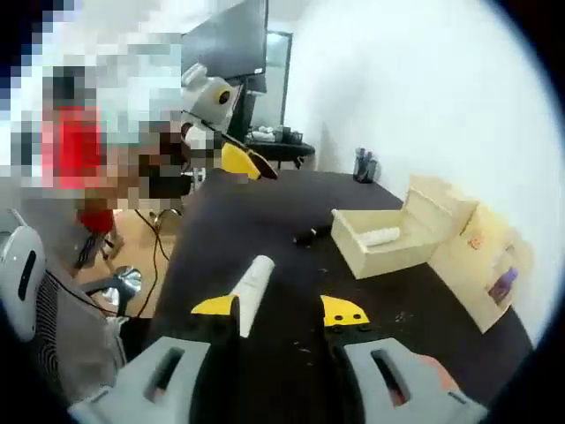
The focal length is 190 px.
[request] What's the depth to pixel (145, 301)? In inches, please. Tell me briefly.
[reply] Measured from the camera, pixel (145, 301) is 35.9 inches away.
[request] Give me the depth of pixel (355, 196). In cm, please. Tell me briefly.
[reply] Pixel (355, 196) sits 57.2 centimeters from the camera.
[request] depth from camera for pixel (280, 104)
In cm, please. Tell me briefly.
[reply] Pixel (280, 104) sits 229.1 centimeters from the camera.
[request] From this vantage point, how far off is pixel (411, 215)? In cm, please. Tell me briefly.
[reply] The camera is separated from pixel (411, 215) by 34.1 centimeters.
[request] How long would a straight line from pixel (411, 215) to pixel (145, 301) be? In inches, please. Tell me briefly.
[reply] From pixel (411, 215) to pixel (145, 301) it is 58.1 inches.
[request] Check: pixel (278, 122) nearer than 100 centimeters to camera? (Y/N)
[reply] N
